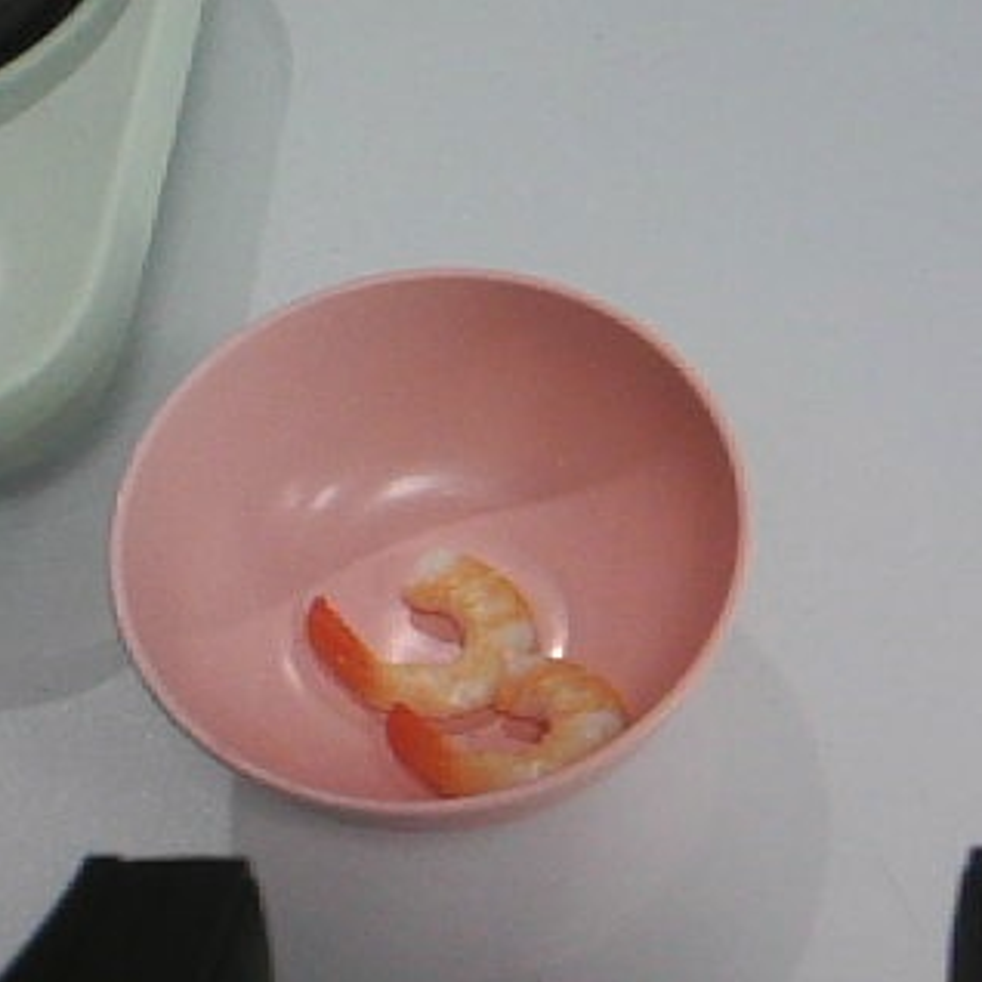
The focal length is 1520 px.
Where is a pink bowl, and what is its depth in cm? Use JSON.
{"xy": [495, 418], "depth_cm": 37.2}
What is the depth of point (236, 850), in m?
0.35
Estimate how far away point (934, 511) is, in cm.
38.9
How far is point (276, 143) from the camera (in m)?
0.46
